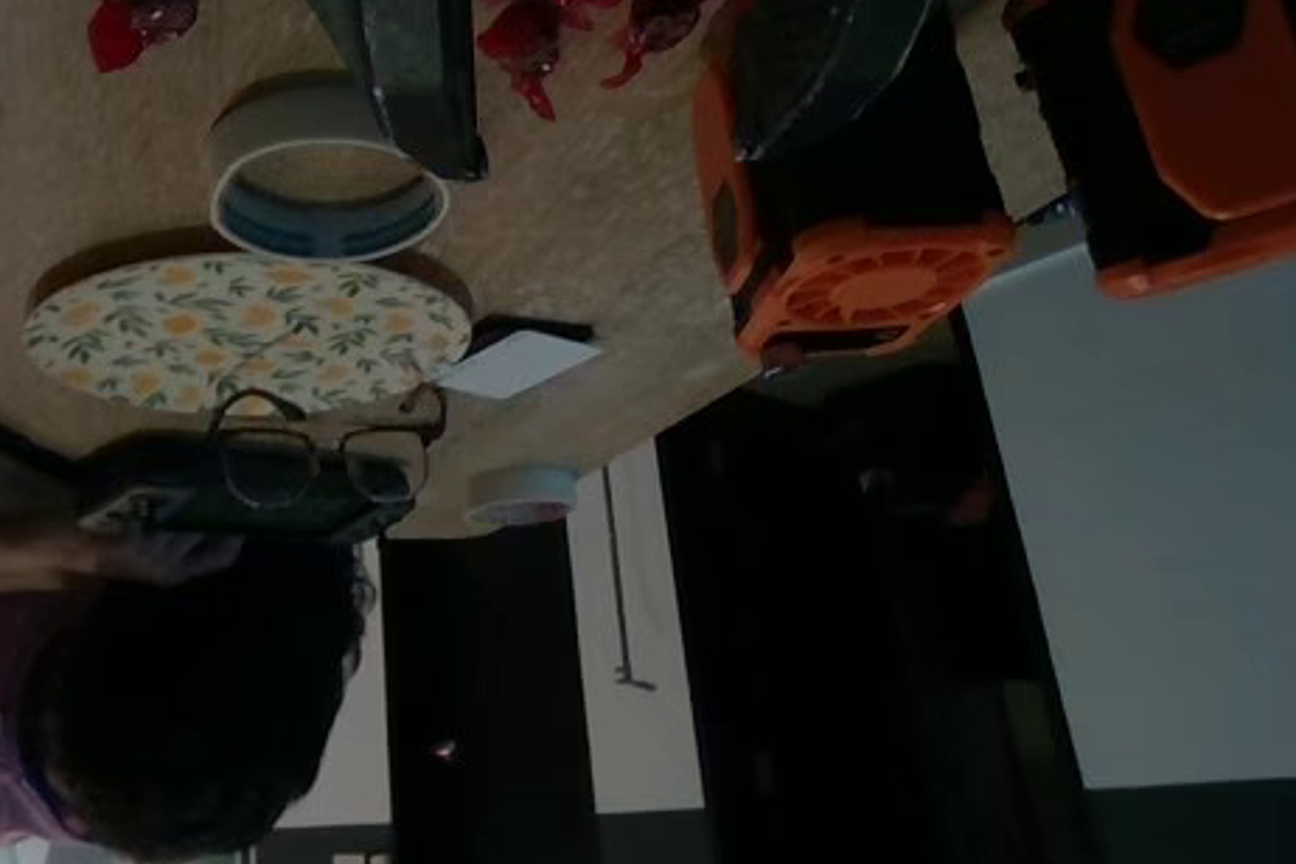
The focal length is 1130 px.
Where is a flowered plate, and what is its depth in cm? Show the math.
Location: (183, 332)
Edge pixels: (23, 332), (469, 332)
Size in pixels = 469 − 23 = 446 px
True size ≈ 18.8 cm
Distance from the camera = focal length × true size ÷ size in pixels = 1130 × 18.8 ÷ 446 = 47.6 cm
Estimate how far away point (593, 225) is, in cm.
44.3
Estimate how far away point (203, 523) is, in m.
0.691
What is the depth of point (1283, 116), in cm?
25.2
